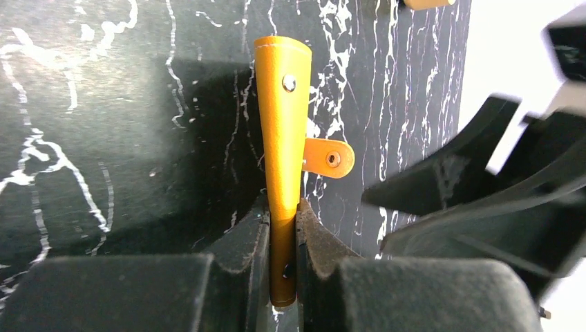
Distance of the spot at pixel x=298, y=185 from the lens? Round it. 12 cm.
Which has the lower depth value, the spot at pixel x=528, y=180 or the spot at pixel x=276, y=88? The spot at pixel x=276, y=88.
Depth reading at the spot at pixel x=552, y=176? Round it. 14 cm.
